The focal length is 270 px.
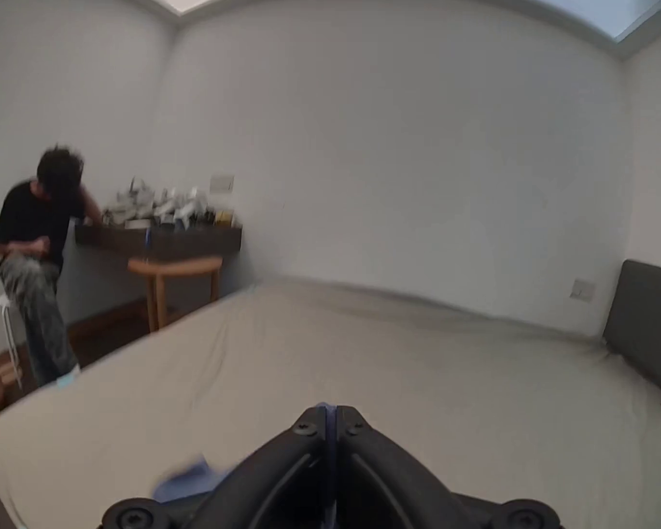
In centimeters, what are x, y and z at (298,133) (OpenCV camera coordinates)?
(-17.8, -73.4, 141.9)

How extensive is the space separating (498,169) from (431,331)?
0.884 meters

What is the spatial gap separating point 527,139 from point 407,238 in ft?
2.839

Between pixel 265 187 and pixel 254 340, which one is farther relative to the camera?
pixel 265 187

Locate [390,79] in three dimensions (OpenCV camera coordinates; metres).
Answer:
(0.317, -0.999, 1.246)

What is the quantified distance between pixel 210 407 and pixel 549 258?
1.592m

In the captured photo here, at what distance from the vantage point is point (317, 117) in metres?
1.378

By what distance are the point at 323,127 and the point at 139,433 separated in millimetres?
1496

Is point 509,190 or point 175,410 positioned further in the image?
point 509,190

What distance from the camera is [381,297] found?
1.419 m

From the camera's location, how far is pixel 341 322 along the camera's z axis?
103.8cm

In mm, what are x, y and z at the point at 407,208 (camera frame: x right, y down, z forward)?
(385, -282, 1327)

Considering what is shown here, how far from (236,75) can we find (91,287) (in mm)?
1699

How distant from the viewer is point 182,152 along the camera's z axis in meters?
1.651

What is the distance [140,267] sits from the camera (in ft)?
3.297

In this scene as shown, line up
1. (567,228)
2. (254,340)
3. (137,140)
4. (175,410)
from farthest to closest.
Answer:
(137,140) → (567,228) → (254,340) → (175,410)

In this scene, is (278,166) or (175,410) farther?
(278,166)

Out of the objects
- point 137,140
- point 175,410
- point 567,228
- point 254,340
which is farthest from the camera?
point 137,140

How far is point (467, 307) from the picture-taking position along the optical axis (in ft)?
4.277

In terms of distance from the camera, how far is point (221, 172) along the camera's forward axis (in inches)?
62.15

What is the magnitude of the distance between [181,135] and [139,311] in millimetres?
1369

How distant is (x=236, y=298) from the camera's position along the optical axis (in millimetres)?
1156

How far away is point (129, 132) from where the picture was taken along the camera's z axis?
149.0 centimetres
